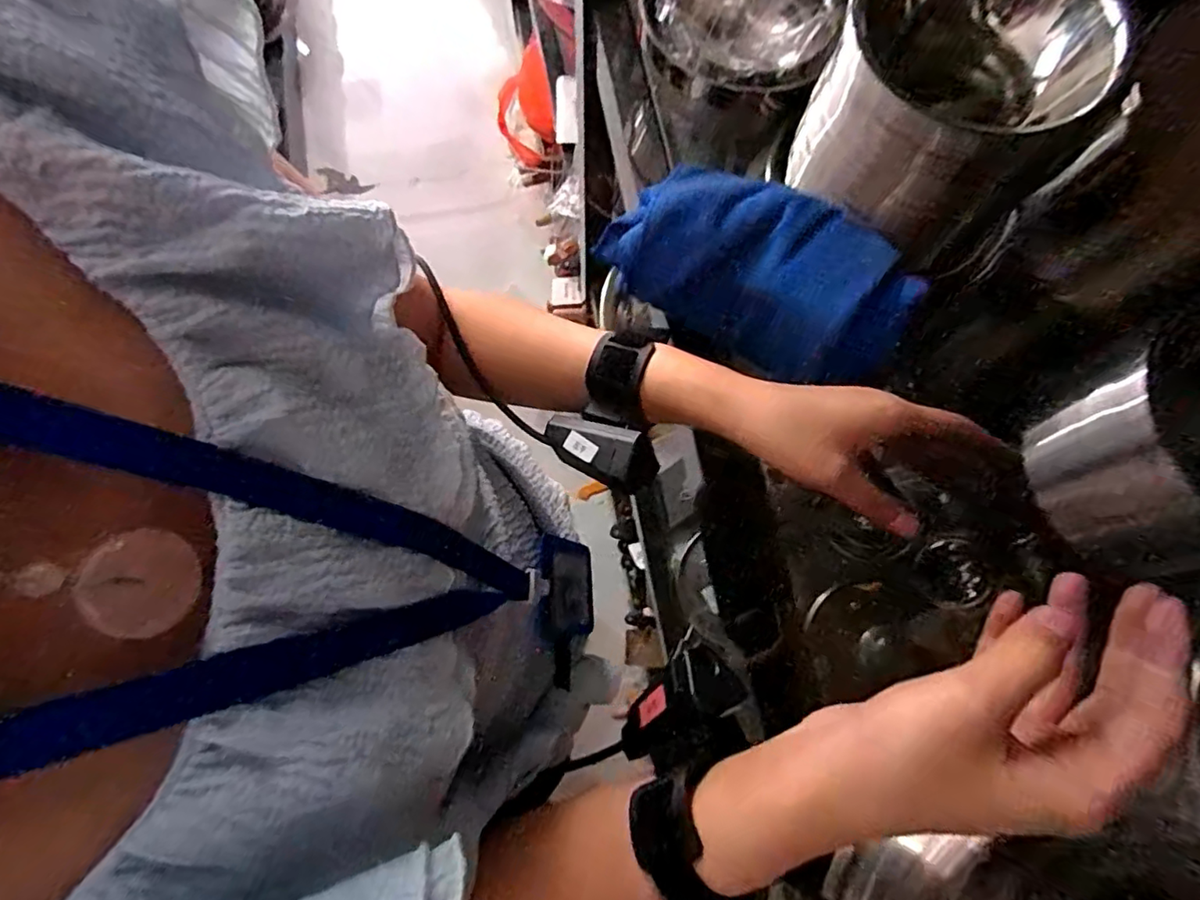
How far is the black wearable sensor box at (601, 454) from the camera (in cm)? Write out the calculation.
Endpoints: (546, 441), (658, 468)
Physical span ≈ 6.8 cm
Span in the image = √((658 − 546)² + (468 − 441)²) = 115 px
Focal length ≈ 580 px
Distance = focal length × physical span ÷ span in the image = 580 × 6.8 ÷ 115 = 34.3 cm
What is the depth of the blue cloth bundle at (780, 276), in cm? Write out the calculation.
Endpoints: (612, 219), (885, 370)
Physical span ≈ 20.8 cm
Span in the image = √((885 − 612)² + (370 − 219)²) = 312 px
Distance = focal length × physical span ÷ span in the image = 580 × 20.8 ÷ 312 = 38.7 cm
